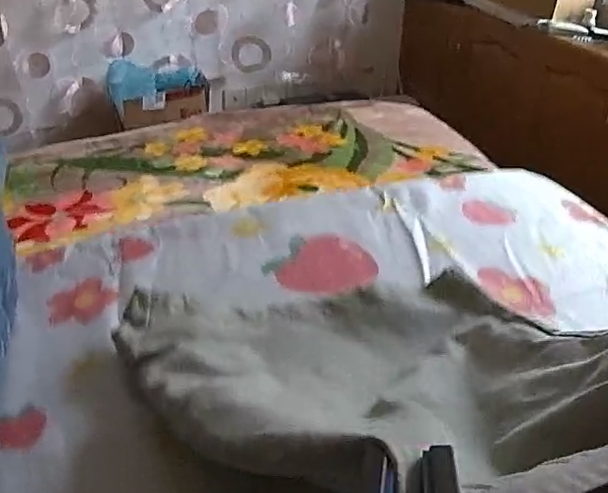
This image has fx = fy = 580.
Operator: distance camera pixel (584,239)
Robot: About 0.456 metres.
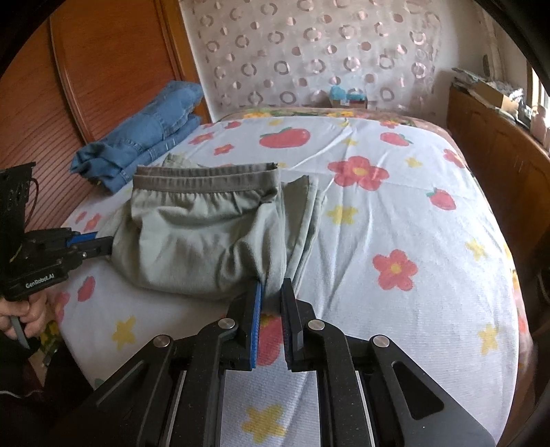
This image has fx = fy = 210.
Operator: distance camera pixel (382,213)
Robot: About 0.165 metres.
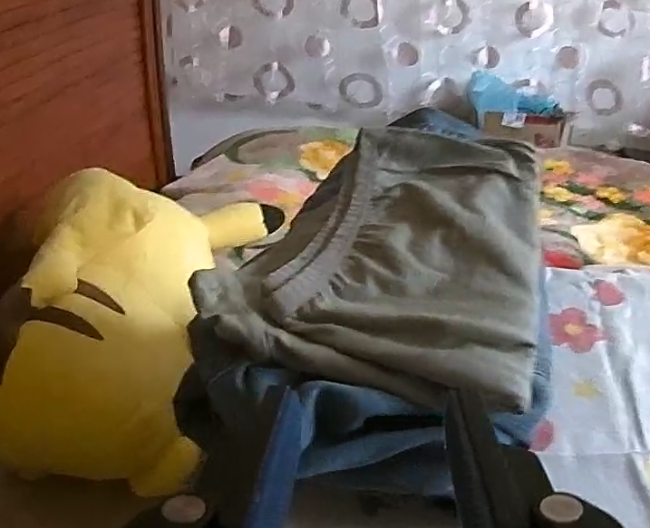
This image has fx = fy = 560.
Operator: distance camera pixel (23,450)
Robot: About 0.431 metres.
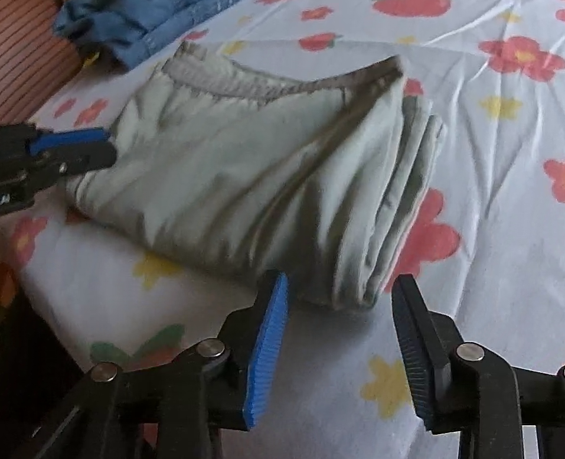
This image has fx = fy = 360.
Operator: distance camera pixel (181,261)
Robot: About 0.170 metres.
